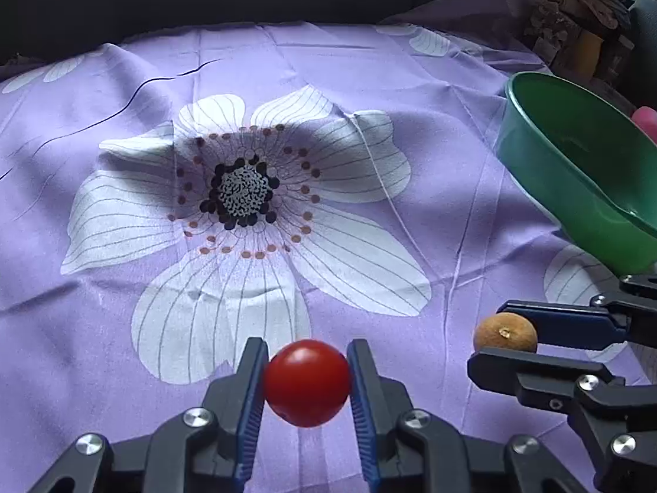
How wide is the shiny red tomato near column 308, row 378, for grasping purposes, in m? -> Maybe 0.027 m.
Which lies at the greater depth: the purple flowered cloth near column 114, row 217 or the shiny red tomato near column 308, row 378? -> It's the purple flowered cloth.
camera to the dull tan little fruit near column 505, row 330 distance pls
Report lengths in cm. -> Looks like 12.2 cm.
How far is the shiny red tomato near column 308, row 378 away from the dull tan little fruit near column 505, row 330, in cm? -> Around 7.8 cm.
